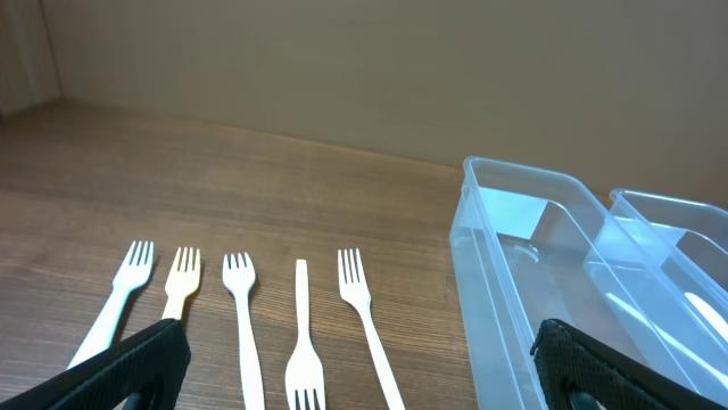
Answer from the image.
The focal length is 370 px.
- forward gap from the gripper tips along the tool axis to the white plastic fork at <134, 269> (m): 0.190
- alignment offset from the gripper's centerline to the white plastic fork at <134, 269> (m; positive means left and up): [0.200, -0.117]
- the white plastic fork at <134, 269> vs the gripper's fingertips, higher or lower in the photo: higher
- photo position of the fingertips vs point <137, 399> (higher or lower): higher
